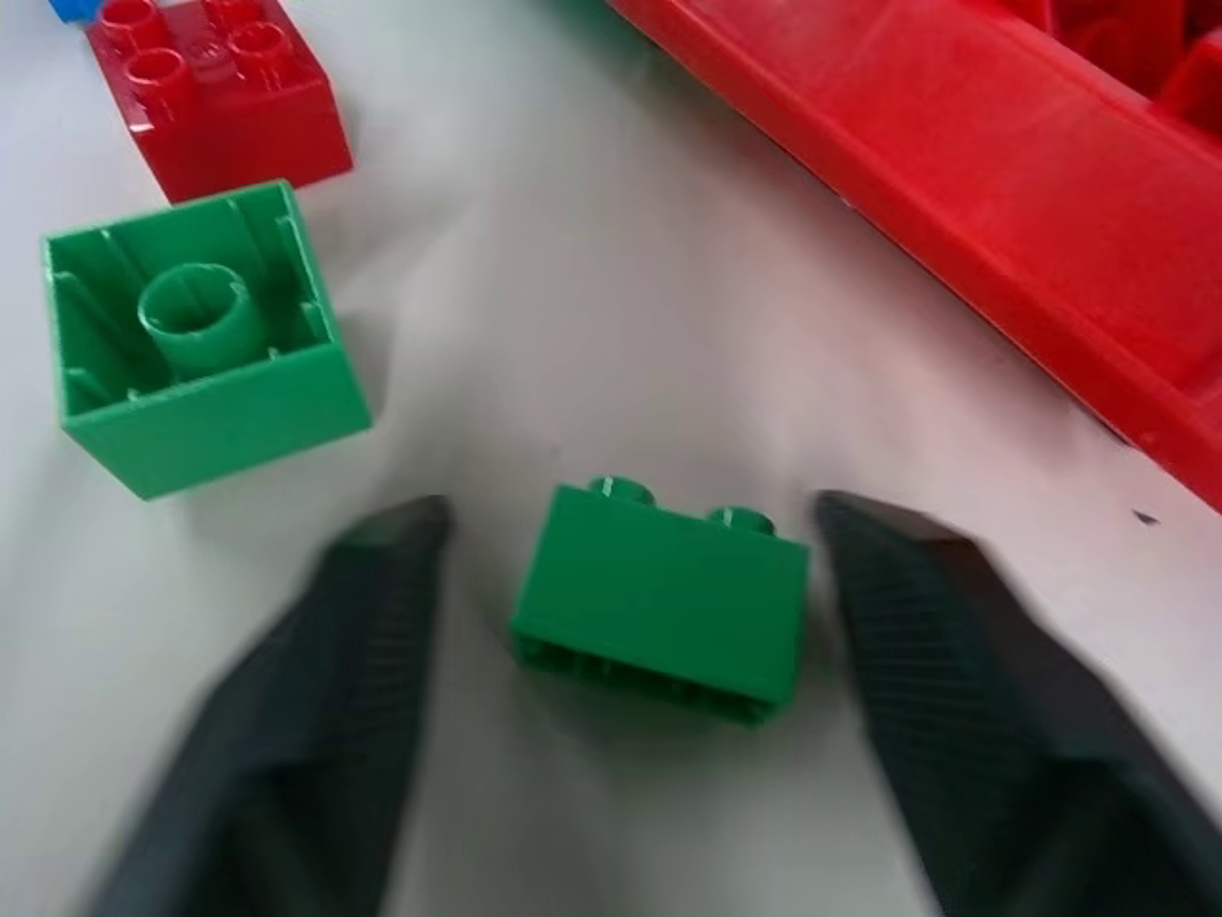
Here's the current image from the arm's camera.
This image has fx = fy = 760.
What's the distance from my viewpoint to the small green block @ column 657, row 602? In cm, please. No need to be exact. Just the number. 9
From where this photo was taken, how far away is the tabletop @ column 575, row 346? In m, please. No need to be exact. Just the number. 0.12
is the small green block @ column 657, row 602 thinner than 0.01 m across No
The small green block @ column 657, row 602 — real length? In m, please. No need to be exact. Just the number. 0.03
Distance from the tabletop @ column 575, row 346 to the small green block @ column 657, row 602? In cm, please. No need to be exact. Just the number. 5
